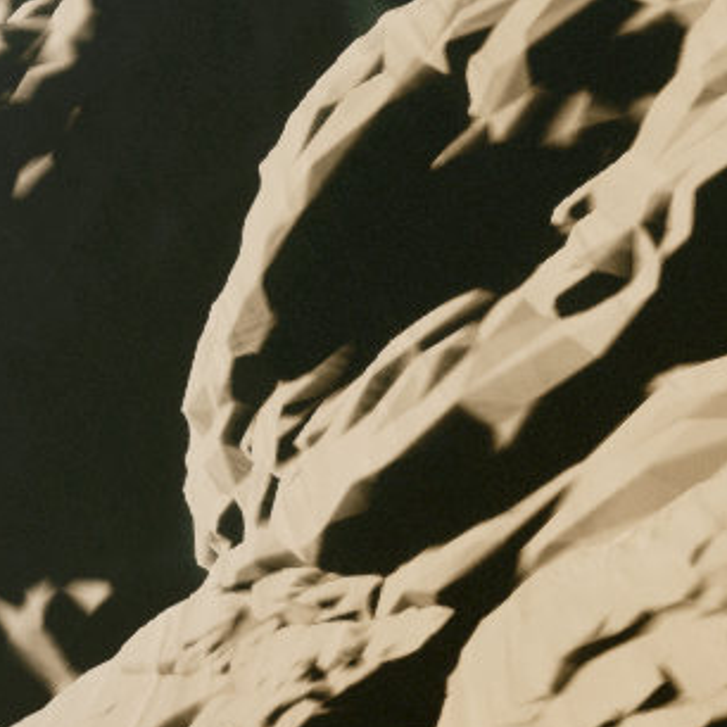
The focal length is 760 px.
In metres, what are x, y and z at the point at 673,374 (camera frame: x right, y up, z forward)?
(5.07, -0.18, 12.55)

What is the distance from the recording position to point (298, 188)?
1591 centimetres

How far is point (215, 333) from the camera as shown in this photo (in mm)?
17780

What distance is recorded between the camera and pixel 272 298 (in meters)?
16.2

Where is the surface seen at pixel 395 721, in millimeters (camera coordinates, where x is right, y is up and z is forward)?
(498, -5638, 11901)

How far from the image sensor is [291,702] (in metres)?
12.0

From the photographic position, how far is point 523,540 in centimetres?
1259

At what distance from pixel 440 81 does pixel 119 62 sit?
20.1m

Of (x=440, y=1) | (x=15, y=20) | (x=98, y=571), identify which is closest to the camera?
(x=440, y=1)

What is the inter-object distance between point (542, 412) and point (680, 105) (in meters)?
5.70

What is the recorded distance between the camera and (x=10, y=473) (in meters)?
30.1

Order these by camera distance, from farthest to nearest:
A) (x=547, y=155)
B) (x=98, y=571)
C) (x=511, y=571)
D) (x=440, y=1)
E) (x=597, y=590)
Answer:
(x=98, y=571) > (x=440, y=1) > (x=547, y=155) > (x=511, y=571) > (x=597, y=590)

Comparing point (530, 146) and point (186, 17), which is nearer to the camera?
point (530, 146)

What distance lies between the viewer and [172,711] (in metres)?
13.2

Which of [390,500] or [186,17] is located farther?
[186,17]

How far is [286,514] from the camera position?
1532 cm

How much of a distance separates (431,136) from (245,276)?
4867 mm

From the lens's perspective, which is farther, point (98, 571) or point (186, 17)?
point (186, 17)

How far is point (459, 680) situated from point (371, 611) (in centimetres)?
247

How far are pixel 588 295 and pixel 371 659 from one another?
23.4 feet

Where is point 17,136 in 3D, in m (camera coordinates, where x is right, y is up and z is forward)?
(-14.15, 9.28, 30.99)

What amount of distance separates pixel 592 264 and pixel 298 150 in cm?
732

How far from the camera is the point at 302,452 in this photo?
1571 cm
